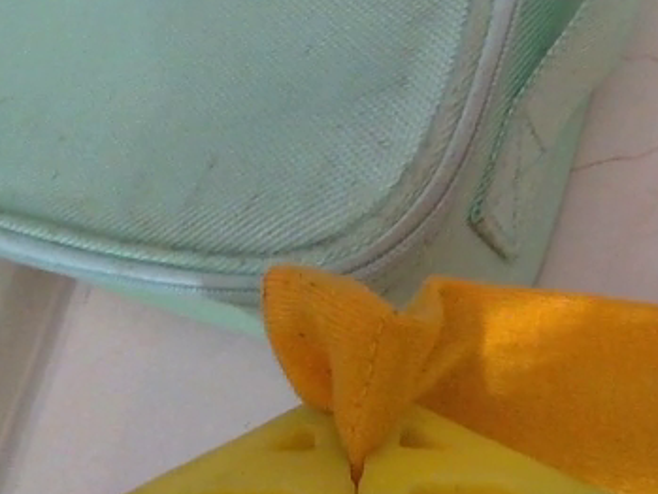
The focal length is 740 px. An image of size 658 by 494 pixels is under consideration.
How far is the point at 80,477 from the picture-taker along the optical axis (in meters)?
0.278

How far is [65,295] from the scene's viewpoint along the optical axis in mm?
312

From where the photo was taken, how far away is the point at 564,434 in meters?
0.138

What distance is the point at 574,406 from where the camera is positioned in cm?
13.8

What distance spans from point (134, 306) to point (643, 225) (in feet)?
0.605

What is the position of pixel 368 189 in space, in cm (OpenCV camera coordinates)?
(0.8, -1.1, 14.6)

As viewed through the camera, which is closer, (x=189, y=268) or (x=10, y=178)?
(x=189, y=268)

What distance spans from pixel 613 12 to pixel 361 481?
154mm

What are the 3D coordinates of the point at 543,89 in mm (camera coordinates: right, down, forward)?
(52, -38, 175)

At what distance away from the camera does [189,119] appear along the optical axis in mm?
179

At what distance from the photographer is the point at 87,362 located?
0.958ft

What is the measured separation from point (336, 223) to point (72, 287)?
19.7cm

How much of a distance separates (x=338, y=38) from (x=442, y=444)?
0.352 ft

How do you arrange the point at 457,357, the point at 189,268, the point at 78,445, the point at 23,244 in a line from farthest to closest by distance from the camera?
the point at 78,445
the point at 23,244
the point at 189,268
the point at 457,357

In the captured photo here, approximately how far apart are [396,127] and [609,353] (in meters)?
0.059

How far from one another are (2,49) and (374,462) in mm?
199

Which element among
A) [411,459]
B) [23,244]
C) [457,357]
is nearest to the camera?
[411,459]

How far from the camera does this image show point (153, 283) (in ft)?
0.560

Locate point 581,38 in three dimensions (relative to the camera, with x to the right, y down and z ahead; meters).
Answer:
(0.064, -0.052, 0.180)

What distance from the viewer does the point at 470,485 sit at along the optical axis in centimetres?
7.3

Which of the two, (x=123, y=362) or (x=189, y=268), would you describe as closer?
(x=189, y=268)

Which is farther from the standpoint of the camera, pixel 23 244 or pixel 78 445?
pixel 78 445

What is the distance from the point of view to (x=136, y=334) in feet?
0.933
